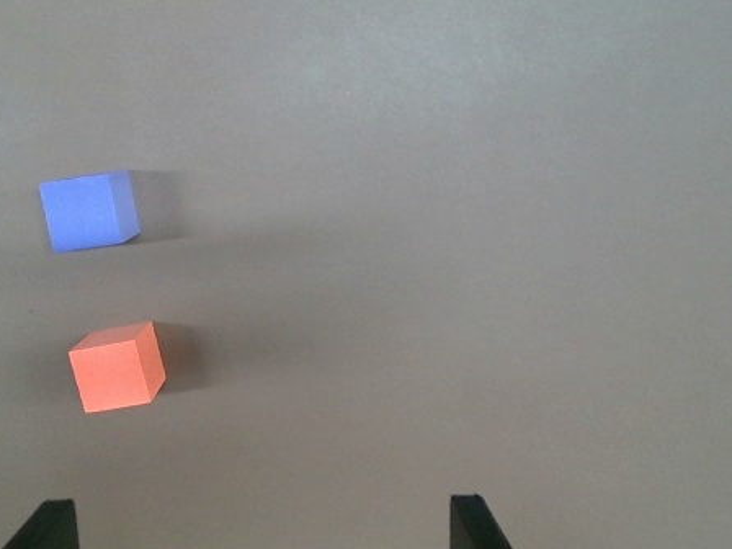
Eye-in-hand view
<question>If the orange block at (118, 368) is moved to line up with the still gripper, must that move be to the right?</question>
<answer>Yes</answer>
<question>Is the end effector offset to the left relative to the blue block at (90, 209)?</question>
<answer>No</answer>
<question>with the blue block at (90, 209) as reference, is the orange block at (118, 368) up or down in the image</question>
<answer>Down</answer>
